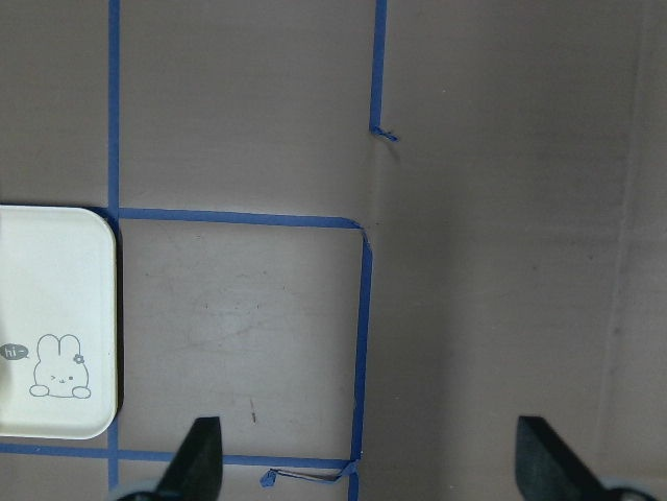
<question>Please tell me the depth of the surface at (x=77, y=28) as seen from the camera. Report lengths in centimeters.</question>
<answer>43.5 centimeters.</answer>
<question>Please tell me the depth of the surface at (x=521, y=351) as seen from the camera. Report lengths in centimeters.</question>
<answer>46.8 centimeters.</answer>
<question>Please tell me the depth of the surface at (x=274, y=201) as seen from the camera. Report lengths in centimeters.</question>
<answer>45.2 centimeters.</answer>
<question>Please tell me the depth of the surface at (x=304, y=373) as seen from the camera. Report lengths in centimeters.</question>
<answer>47.0 centimeters.</answer>
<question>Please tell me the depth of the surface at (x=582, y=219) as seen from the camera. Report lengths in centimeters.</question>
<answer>45.5 centimeters.</answer>
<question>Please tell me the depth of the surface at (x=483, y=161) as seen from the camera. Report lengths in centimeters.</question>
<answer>44.9 centimeters.</answer>
